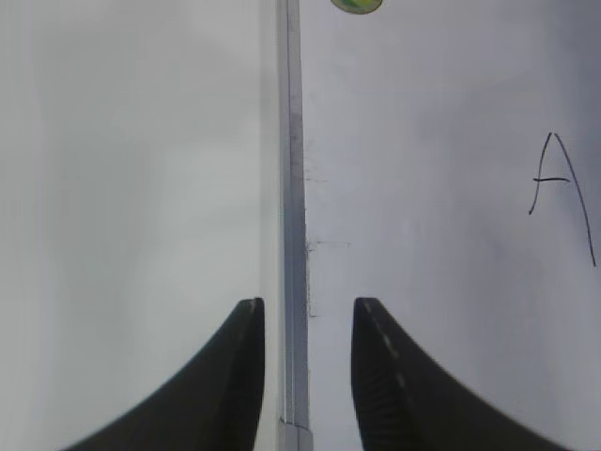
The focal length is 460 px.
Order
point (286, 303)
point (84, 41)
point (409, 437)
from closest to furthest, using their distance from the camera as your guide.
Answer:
1. point (409, 437)
2. point (286, 303)
3. point (84, 41)

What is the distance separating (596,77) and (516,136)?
0.384ft

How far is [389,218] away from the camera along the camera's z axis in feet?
1.20

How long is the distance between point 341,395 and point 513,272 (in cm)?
16.7

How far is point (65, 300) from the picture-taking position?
1.022 feet

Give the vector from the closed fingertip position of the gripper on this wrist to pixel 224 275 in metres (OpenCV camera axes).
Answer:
(-0.057, 0.012, 0.212)

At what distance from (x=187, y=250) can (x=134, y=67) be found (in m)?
0.16

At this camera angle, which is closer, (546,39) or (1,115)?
(1,115)

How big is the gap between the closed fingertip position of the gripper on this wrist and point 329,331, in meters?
0.22

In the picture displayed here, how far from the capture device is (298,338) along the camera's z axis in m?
0.32

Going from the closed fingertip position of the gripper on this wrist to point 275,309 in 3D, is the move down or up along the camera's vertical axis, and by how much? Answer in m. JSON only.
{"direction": "down", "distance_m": 0.036}

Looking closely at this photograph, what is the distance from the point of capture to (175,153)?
1.171 ft

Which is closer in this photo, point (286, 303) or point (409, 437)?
point (409, 437)

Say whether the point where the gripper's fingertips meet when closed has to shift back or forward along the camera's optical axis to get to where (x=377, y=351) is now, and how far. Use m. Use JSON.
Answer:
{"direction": "back", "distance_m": 0.029}

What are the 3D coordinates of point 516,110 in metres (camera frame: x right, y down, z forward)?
(0.194, -0.089, 0.417)

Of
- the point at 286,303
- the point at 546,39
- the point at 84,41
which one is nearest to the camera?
the point at 286,303

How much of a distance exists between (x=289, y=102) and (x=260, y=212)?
99mm

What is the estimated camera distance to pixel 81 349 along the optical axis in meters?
0.30

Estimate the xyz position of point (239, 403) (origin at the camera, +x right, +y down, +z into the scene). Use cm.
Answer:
(-1.1, 3.4, 8.2)

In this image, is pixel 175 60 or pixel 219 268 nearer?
pixel 219 268

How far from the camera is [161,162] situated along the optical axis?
353 mm

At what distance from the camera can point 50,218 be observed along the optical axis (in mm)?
327

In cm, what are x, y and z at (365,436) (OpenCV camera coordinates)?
(1.4, 5.0, 10.3)

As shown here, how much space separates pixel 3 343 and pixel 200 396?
0.947 ft

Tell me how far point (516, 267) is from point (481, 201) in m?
0.06

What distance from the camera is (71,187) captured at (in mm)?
337

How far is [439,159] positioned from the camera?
0.39 metres
